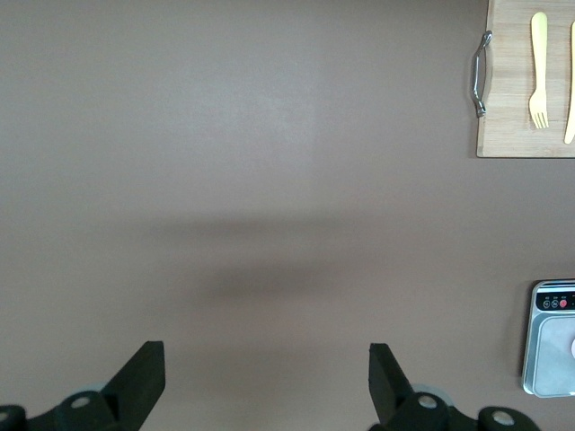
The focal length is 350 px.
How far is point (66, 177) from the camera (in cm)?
47.4
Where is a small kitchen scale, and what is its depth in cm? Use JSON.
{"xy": [550, 349], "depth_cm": 56.3}
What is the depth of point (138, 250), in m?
0.501
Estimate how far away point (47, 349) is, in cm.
51.3
